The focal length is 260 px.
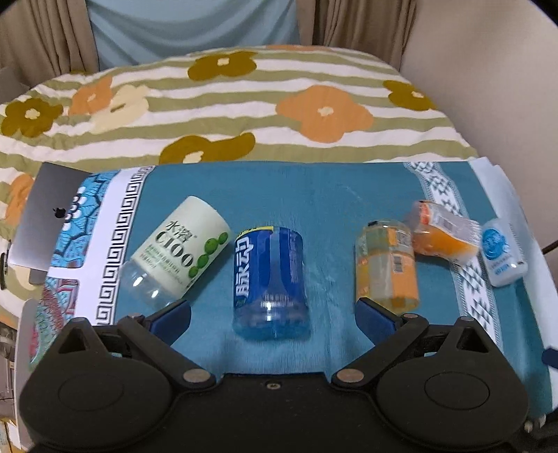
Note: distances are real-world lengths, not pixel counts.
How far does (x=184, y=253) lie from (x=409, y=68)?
1.382 meters

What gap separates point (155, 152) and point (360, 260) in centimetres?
61.5

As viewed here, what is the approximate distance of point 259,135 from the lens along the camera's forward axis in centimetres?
62.3

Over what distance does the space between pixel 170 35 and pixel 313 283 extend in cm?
147.5

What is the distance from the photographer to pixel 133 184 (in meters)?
0.321

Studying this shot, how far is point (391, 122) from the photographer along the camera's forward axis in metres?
0.662

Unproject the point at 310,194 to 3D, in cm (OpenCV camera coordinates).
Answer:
(4.5, -5.9, 31.4)

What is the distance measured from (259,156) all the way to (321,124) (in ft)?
0.712

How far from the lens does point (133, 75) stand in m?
0.782

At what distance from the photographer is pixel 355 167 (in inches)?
13.54

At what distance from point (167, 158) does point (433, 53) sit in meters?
1.159

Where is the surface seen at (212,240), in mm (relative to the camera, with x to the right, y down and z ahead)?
(-56, -1, 231)

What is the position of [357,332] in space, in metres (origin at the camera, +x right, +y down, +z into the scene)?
(0.082, 0.088, 0.236)

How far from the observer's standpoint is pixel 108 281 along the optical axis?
0.256 metres

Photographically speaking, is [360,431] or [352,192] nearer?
[360,431]

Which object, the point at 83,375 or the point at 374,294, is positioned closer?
the point at 83,375

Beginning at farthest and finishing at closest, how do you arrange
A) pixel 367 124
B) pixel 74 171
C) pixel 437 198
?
pixel 367 124 > pixel 74 171 > pixel 437 198

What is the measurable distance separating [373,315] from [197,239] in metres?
0.159

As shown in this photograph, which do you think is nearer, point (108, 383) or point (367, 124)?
point (108, 383)

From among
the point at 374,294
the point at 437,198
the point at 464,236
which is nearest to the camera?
the point at 374,294

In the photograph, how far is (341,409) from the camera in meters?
0.049

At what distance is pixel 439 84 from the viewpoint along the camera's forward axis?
797mm

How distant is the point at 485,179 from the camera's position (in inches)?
12.94
